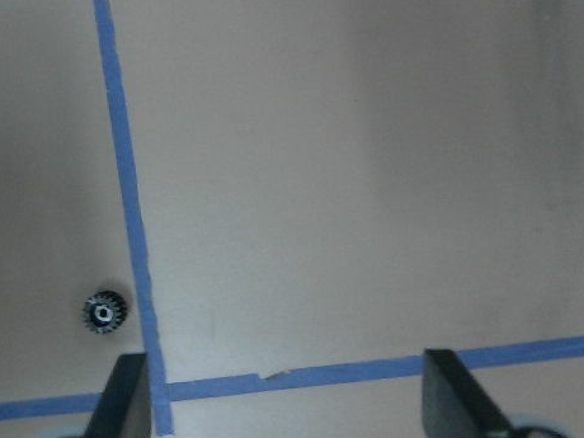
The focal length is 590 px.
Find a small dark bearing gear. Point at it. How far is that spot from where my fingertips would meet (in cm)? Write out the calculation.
Where the fingertips would meet: at (283, 376), depth ≈ 16.0 cm
Small dark bearing gear: at (106, 306), depth ≈ 31.5 cm
Ahead = object depth - fingertip depth = 31.5 - 16.0 = 15.5 cm
Right of the fingertips ≈ -8.3 cm
Down from the fingertips ≈ 1.9 cm
Total distance = √(ahead² + right² + down²) = √(15.5² + (-8.3)² + 1.9²) = 17.7 cm
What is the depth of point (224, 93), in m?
0.309
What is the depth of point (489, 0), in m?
0.288
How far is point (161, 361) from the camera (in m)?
0.315
